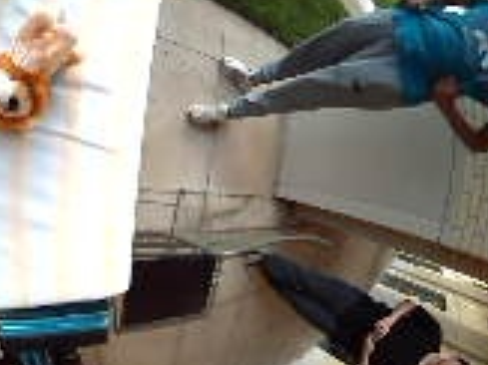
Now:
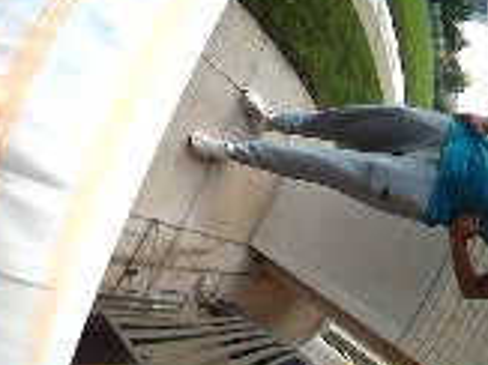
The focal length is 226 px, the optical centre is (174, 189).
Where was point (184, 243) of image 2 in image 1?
[214, 207]
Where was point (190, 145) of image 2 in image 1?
[191, 119]
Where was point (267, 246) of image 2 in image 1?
[292, 191]
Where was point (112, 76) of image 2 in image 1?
[117, 39]
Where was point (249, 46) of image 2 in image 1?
[212, 21]
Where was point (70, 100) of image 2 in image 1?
[103, 52]
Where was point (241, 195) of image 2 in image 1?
[252, 151]
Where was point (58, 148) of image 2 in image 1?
[103, 71]
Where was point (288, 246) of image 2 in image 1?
[311, 184]
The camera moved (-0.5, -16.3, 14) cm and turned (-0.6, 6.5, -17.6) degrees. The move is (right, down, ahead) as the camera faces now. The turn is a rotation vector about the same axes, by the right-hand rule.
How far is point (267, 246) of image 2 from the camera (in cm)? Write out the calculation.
Same point in image 1: (292, 191)
Lens distortion: too large to triangulate
Depth ≈ 146.5 cm
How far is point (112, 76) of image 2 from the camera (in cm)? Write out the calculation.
Same point in image 1: (117, 39)
Lens distortion: too large to triangulate
Depth ≈ 12.5 cm
